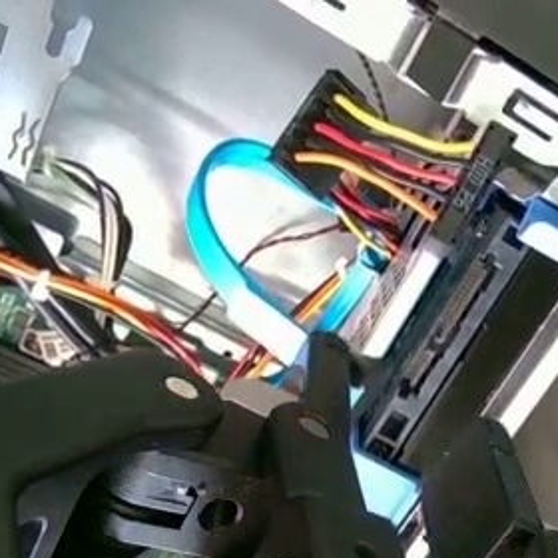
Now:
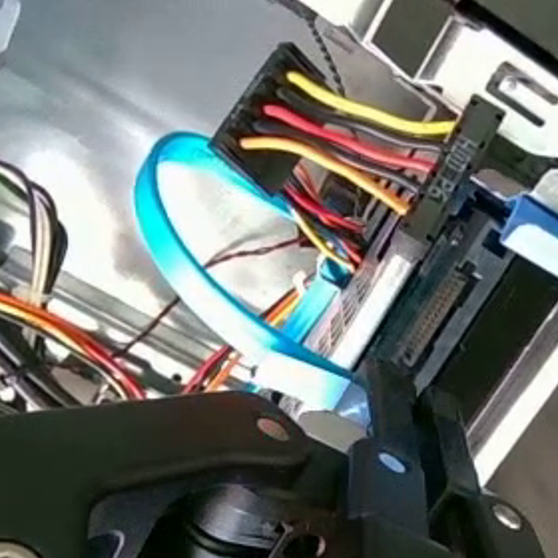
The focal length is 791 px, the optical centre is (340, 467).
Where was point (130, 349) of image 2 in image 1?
[185, 328]
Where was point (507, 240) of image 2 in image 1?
[523, 235]
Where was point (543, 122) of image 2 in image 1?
[550, 137]
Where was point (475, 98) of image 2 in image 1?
[492, 123]
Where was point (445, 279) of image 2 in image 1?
[470, 268]
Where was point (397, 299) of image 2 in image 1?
[430, 284]
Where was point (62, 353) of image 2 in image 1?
[124, 332]
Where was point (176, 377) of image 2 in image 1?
[227, 354]
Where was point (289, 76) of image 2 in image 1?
[336, 98]
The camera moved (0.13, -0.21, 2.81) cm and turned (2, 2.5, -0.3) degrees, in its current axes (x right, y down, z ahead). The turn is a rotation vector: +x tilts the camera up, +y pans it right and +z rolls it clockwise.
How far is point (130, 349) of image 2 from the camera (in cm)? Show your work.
Same point in image 1: (185, 328)
Lens distortion: small
Corrected for the turn = (185, 328) rotated by (-2, -2.5, 0.3) degrees = (150, 354)
Disparity in x = 150 − 130 = 20 px
Pixels from centre = 150 − 340 = -190 px
Depth = (focal length × move right − pixels from centre × move ahead) ÷ disparity = (791 × 0.13 − (-190) × 2.81) ÷ 20 = (102.83 − (-533.9)) ÷ 20 = 636.73 ÷ 20 = 31.8 cm
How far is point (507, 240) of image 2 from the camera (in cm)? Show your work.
Same point in image 1: (523, 235)
Lens distortion: small
Corrected for the turn = (523, 235) rotated by (-2, -2.5, 0.3) degrees = (487, 267)
Disparity in y = 267 − 240 = 27 px
Pixels from centre = 267 − 467 = -200 px
Depth = (focal length × move down − pixels from centre × move ahead) ÷ disparity = (791 × (-0.21) − (-200) × 2.81) ÷ 27 = (-166.11 − (-562)) ÷ 27 = 395.89 ÷ 27 = 14.7 cm
